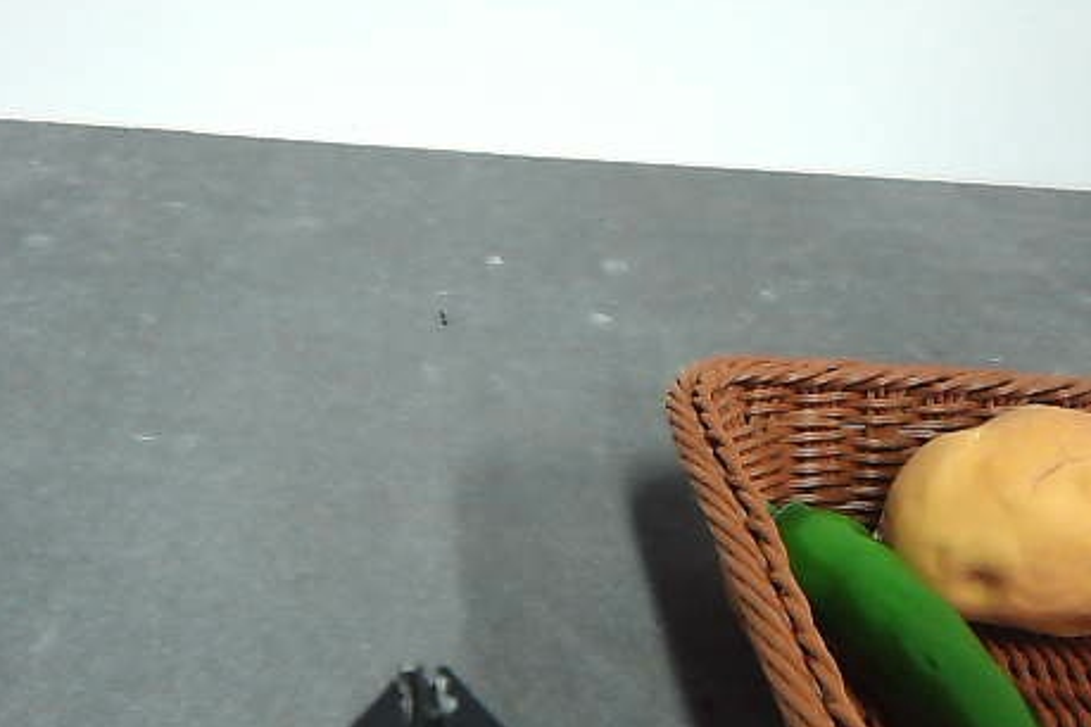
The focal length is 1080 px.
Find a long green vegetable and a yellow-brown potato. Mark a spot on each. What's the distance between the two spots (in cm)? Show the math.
Long green vegetable: at (923, 668), depth ≈ 27.1 cm
Yellow-brown potato: at (1030, 514), depth ≈ 29.3 cm
Gap in the image plane ≈ 5.4 cm
Depth gap = 29.3 - 27.1 = 2.2 cm
Distance = sqrt(gap in the image plane^2 + depth gap^2) = sqrt(5.4^2 + 2.2^2) = 5.8 cm
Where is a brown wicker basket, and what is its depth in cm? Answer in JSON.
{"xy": [771, 431], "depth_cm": 35.7}
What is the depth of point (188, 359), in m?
0.47
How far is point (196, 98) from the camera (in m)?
0.73
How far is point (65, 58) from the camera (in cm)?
70.7
